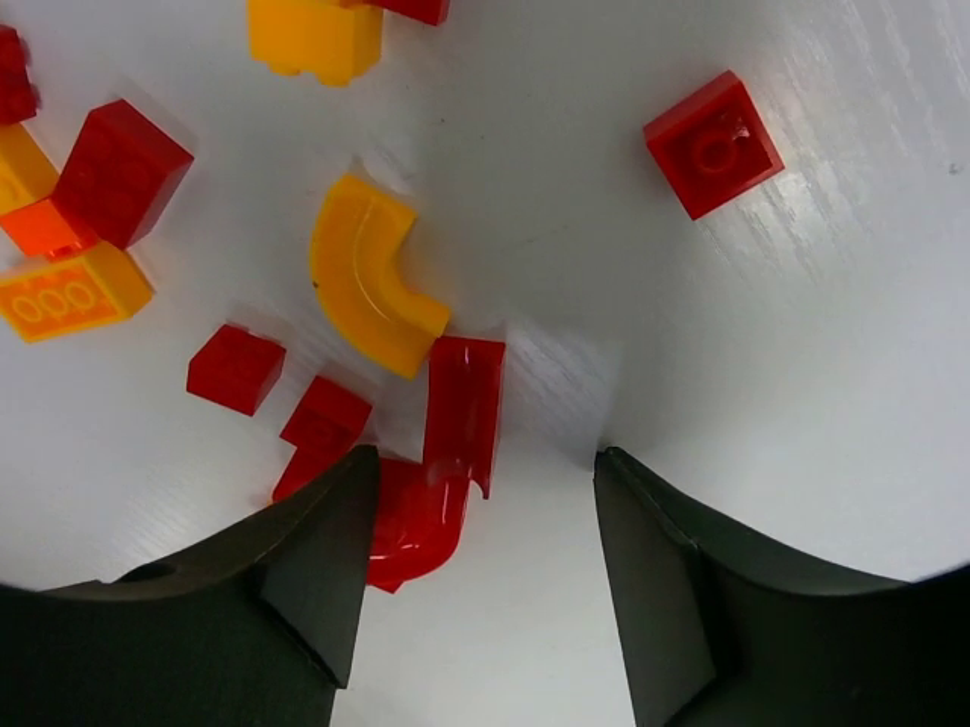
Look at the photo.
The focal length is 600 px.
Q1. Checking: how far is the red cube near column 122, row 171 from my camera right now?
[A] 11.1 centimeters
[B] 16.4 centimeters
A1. [A] 11.1 centimeters

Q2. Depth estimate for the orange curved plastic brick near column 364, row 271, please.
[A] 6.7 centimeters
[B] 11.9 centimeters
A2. [B] 11.9 centimeters

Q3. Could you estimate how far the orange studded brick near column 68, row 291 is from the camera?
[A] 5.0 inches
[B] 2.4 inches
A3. [A] 5.0 inches

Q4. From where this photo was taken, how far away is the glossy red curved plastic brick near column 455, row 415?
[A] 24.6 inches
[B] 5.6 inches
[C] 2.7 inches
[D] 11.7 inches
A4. [B] 5.6 inches

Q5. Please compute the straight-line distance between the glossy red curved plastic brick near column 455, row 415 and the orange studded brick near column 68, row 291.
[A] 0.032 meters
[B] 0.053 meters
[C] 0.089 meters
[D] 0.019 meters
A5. [C] 0.089 meters

